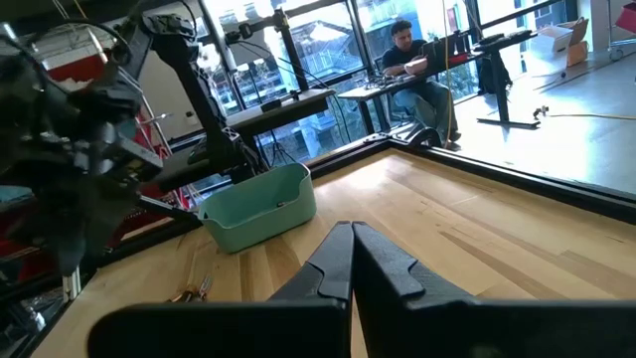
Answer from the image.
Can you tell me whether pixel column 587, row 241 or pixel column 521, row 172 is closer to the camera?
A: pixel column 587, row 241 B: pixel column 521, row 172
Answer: A
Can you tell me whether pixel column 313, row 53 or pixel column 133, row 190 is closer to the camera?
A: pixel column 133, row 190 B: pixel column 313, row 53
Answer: A
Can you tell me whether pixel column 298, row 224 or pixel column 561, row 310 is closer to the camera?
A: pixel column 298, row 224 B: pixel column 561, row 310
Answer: B
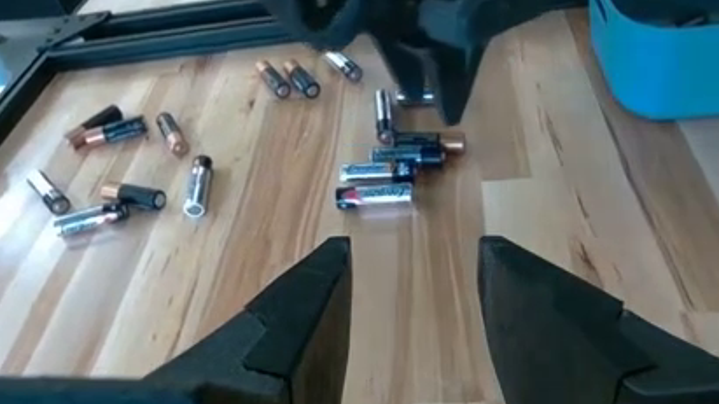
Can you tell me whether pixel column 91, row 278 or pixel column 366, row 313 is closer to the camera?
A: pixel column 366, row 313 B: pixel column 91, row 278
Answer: A
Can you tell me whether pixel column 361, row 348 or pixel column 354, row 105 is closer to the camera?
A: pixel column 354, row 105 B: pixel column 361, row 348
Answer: B
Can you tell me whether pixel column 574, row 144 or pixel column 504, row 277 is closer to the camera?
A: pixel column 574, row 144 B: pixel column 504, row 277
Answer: B
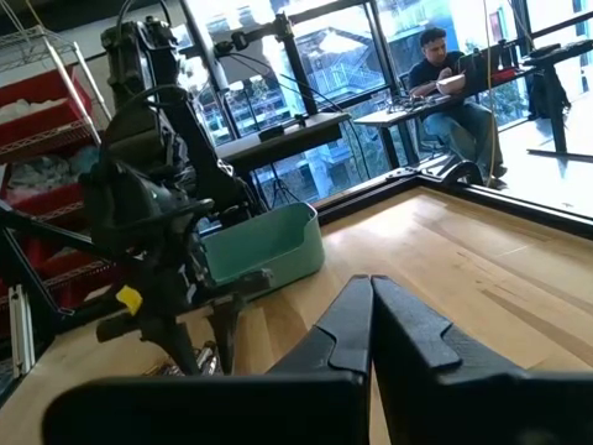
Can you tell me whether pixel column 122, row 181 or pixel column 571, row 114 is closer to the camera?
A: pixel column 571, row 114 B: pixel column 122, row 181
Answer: B
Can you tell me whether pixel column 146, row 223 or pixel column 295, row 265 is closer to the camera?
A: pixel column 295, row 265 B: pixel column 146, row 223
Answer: B
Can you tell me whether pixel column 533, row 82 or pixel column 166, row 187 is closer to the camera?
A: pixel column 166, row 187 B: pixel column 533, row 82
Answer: A
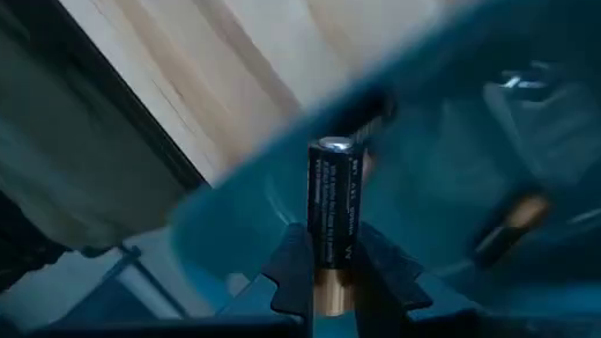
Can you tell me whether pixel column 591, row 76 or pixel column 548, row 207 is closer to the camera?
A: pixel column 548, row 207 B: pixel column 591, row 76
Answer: B
